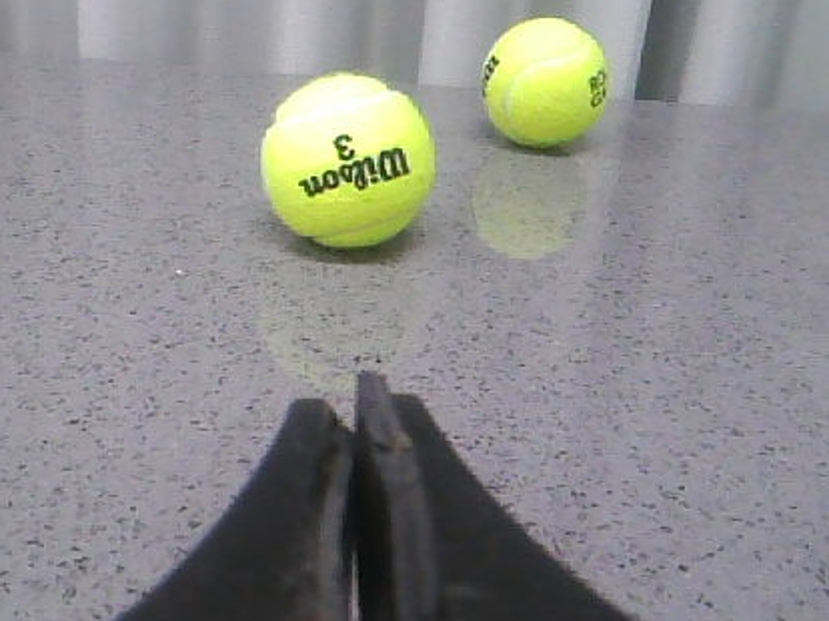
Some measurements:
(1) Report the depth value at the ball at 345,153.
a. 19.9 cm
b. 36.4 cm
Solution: b. 36.4 cm
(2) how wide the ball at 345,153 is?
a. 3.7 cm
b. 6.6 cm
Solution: b. 6.6 cm
